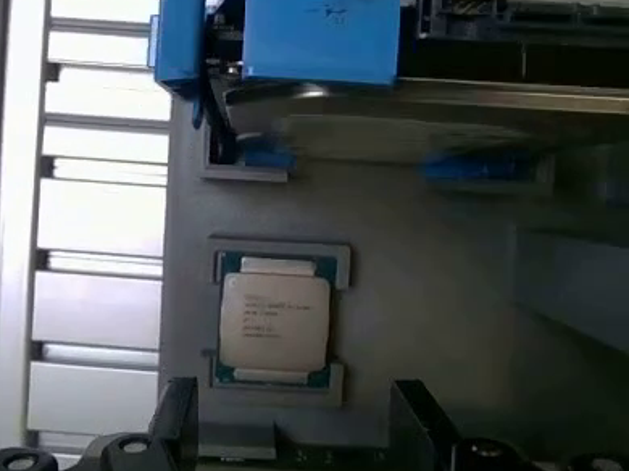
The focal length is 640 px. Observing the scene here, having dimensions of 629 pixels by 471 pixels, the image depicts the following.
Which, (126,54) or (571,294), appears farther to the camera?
(126,54)

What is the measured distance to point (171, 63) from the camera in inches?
3.80

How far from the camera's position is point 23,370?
0.849ft

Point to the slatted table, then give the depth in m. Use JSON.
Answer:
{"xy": [108, 208], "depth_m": 0.257}

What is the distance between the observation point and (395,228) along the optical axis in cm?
26.2

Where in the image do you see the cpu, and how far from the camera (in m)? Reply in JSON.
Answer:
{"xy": [278, 316], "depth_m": 0.246}

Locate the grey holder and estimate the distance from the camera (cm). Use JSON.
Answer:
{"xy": [339, 262], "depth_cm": 25.0}

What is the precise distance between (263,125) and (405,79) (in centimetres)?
5.3

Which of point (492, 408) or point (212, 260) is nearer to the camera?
point (212, 260)

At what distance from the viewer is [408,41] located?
0.113 metres

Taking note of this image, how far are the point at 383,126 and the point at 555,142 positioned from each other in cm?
5.0

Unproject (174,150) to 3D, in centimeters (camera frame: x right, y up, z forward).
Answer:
(-5.7, 3.4, 25.3)

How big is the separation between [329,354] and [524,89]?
6.47 inches

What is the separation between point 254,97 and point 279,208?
0.454 feet

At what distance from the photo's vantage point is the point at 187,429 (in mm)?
126

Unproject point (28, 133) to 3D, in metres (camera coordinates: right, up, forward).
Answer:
(-0.119, 0.043, 0.252)

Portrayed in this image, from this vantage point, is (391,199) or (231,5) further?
(391,199)

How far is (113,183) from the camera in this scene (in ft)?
0.846

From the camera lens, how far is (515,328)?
269mm

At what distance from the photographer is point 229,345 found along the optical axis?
246 millimetres
